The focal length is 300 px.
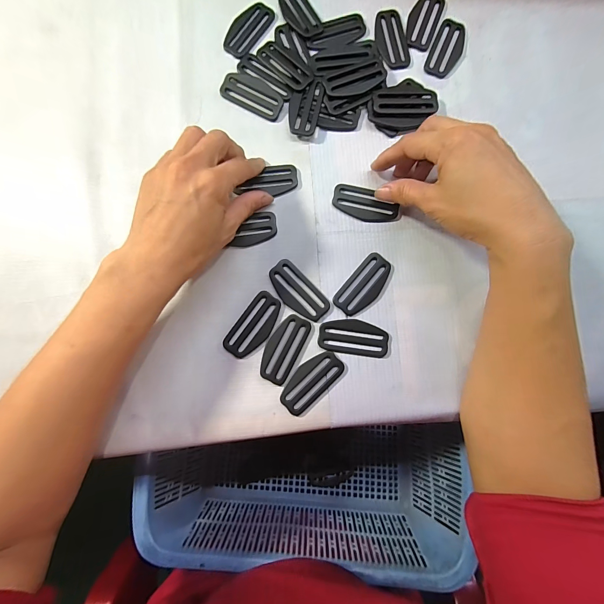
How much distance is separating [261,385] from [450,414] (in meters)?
0.16

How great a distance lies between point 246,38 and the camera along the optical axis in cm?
28.8

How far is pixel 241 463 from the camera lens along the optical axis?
41.4 cm

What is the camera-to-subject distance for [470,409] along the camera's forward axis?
0.24m

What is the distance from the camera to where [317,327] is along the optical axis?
0.26 metres

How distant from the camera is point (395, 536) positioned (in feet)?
1.15

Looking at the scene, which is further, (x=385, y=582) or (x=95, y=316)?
(x=385, y=582)

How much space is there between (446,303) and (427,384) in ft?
0.24

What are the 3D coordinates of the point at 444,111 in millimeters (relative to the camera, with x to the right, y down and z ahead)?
(134, -180, 284)

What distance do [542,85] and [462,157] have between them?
19.3cm

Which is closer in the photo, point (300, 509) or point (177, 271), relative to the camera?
point (177, 271)

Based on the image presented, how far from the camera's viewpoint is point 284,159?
27.7 centimetres

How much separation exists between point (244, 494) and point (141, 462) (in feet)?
0.51

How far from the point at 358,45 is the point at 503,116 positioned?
15.2 centimetres

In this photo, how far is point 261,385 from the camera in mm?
255

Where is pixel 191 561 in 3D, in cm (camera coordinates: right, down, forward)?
(-11.1, 26.1, 30.4)

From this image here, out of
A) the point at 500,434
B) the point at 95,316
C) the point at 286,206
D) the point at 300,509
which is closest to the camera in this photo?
the point at 95,316

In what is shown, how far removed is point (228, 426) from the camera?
0.823 feet

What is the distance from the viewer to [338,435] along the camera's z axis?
1.392 feet

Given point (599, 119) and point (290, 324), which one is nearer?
point (290, 324)

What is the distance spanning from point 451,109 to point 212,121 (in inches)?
8.86

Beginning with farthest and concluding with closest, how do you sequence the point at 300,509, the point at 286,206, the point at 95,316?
the point at 300,509
the point at 286,206
the point at 95,316

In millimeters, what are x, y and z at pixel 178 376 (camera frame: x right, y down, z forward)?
(-104, 63, 255)
